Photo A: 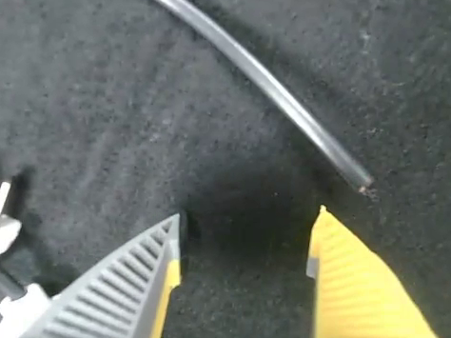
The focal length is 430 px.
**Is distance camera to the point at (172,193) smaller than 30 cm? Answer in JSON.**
{"answer": true}

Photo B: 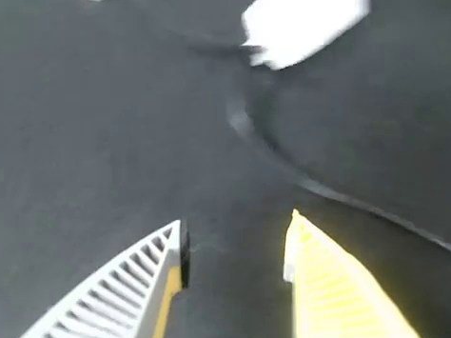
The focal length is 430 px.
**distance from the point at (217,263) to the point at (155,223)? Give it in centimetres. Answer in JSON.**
{"answer_cm": 3.2}

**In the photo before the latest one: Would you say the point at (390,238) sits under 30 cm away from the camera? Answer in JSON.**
{"answer": true}

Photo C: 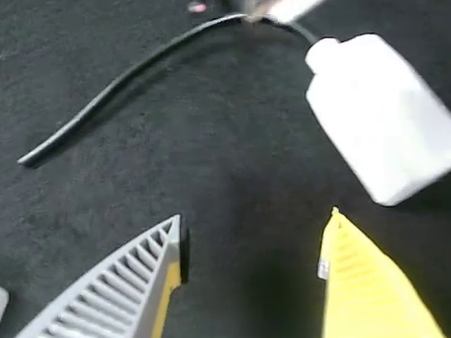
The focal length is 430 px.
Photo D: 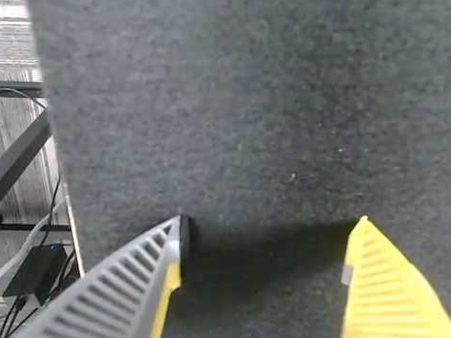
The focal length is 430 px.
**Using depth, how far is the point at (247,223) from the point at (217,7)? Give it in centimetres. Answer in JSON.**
{"answer_cm": 5.7}

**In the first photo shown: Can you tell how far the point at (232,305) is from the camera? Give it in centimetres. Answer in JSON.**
{"answer_cm": 13.2}

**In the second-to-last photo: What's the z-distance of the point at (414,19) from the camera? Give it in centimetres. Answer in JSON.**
{"answer_cm": 16.9}

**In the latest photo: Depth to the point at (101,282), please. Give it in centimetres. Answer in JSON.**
{"answer_cm": 9.5}

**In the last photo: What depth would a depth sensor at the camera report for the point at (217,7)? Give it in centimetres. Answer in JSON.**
{"answer_cm": 8.7}

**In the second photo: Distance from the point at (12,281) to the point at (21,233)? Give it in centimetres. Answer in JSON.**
{"answer_cm": 2.2}

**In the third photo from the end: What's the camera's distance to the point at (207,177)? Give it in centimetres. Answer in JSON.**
{"answer_cm": 18.7}

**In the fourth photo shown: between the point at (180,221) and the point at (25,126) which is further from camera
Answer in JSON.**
{"answer": "point at (25,126)"}

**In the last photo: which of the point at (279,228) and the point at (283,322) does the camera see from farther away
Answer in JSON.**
{"answer": "point at (283,322)"}

